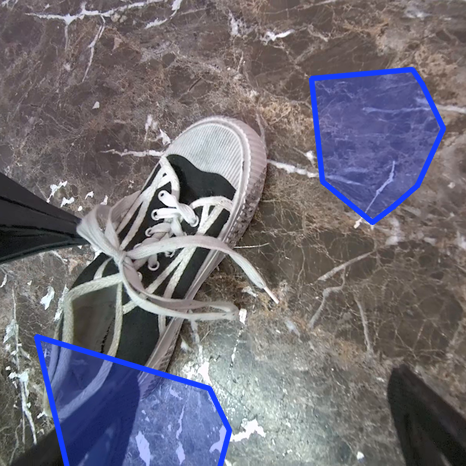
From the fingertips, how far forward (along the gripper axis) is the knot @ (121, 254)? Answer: 0.098 metres
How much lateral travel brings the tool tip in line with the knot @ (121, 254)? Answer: 0.097 metres left
